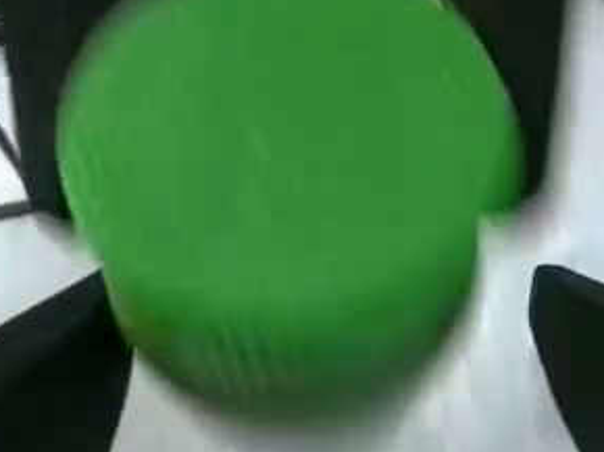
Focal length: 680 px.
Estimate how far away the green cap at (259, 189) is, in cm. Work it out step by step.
Physical span ≈ 4.2 cm
Edges: (99, 258), (503, 85)
Span in pixels = √((503 − 99)² + (258 − 85)²) = 439 px
Distance = focal length × physical span ÷ span in pixels = 680 × 4.2 ÷ 439 = 6.5 cm
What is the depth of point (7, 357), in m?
0.07
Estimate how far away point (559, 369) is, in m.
0.10
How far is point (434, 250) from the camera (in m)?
0.06
